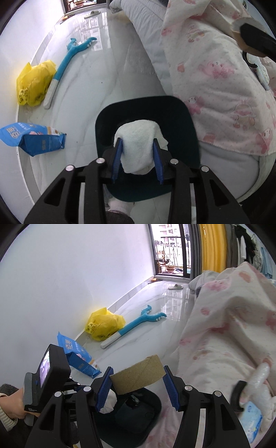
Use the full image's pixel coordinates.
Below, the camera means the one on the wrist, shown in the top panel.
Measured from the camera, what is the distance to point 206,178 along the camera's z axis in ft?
0.171

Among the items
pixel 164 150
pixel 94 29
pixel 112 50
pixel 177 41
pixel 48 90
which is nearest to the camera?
pixel 164 150

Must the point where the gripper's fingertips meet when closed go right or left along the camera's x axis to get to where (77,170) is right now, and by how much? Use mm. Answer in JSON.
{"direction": "left", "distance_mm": 47}

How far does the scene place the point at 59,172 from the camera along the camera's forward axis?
1.244 feet

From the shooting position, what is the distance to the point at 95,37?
2.214ft

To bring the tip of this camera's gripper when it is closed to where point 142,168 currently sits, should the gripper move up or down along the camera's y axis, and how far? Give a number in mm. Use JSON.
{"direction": "down", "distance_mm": 36}

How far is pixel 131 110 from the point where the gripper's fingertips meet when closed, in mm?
133

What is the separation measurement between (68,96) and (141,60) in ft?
1.637

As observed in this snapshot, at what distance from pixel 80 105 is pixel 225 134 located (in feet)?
1.939

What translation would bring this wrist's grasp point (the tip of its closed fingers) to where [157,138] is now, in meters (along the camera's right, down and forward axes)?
(0.027, -0.003, 0.003)

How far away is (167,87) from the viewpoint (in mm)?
343

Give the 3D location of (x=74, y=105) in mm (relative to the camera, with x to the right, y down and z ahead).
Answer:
(-339, -49, 496)

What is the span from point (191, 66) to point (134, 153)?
0.222 m

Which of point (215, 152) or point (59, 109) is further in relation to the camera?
point (59, 109)

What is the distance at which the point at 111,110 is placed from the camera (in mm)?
229

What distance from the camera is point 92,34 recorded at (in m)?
0.687

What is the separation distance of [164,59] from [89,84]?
42.4 cm

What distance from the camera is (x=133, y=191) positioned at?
192 millimetres

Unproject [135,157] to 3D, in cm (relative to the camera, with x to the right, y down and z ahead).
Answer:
(-0.2, 5.2, 12.1)

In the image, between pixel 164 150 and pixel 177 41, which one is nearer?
pixel 164 150

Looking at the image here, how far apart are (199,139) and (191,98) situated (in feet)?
0.335

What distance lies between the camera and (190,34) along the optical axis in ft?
0.594

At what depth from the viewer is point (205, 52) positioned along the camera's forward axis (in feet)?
0.539

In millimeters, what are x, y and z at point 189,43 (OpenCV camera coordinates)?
(125, -171, 192)

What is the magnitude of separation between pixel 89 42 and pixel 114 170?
87.3 cm

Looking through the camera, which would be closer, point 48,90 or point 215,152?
point 215,152

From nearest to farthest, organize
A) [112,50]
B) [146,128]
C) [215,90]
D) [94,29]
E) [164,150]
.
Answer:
1. [164,150]
2. [146,128]
3. [215,90]
4. [112,50]
5. [94,29]
